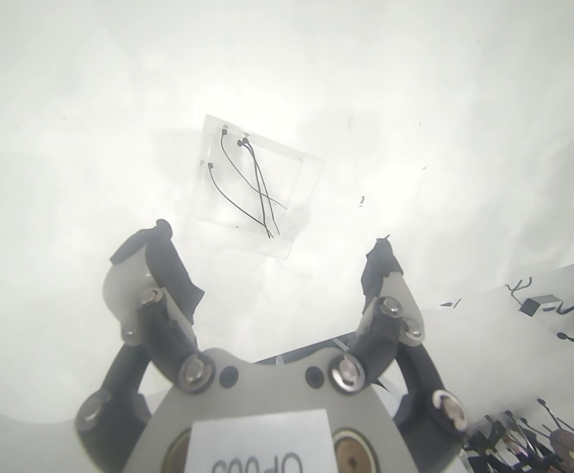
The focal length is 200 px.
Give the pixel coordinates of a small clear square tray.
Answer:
(310, 179)

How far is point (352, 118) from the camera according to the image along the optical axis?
0.191 metres

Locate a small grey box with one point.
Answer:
(533, 306)

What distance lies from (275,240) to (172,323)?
0.160 meters

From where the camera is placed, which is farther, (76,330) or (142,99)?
(76,330)

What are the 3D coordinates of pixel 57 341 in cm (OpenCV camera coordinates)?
(-24.7, 12.0, 22.6)

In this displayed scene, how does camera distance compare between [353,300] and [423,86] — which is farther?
[353,300]

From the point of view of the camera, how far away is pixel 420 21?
170 mm

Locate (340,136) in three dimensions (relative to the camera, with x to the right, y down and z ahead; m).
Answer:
(0.063, -0.096, 0.195)

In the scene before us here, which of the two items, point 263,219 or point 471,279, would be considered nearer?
point 263,219

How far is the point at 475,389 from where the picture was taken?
6.965ft

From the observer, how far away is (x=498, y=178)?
25.0 centimetres

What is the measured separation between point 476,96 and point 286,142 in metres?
0.202

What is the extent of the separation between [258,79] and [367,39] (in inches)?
3.83

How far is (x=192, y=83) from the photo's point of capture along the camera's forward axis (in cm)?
15.9

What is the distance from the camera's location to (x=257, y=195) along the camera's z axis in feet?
0.666

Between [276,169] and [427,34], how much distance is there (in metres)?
0.173

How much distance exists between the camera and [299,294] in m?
0.265

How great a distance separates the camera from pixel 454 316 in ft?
5.048
